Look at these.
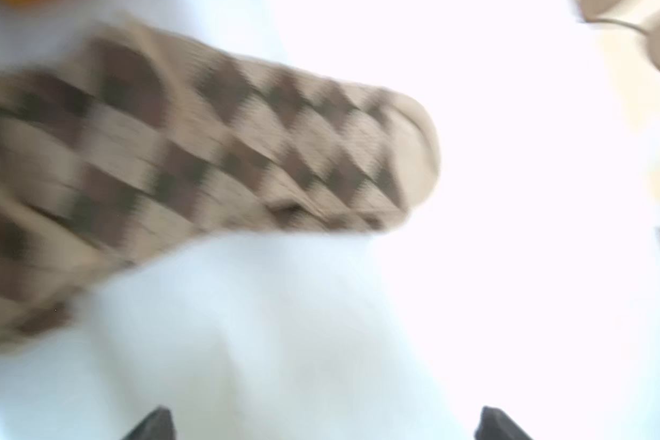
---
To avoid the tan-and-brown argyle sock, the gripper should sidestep right.
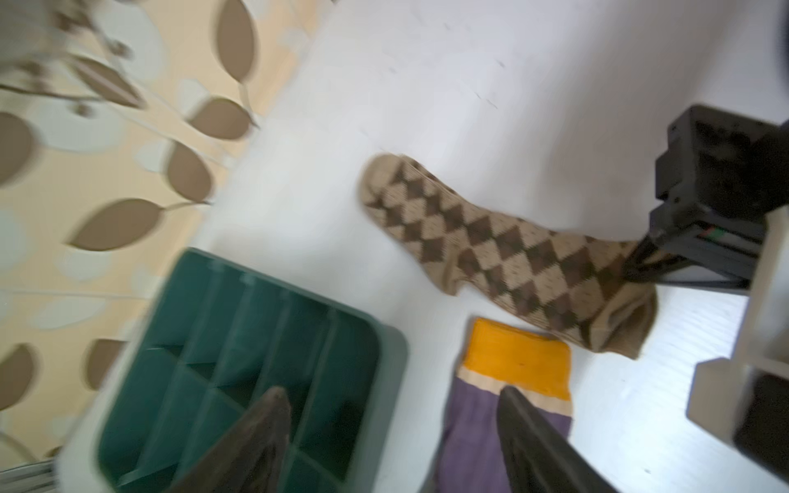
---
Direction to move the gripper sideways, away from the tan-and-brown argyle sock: left.
